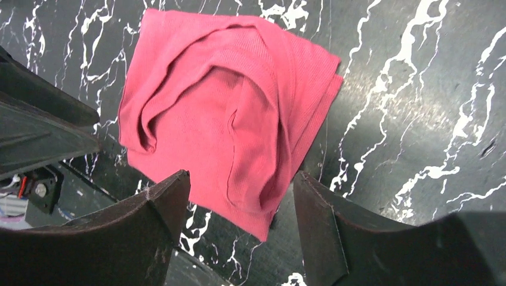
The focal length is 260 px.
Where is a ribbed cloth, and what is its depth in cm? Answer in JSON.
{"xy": [233, 84], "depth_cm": 22.3}
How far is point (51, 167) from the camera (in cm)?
37.4
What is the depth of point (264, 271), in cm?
26.4
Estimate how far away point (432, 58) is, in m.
0.196
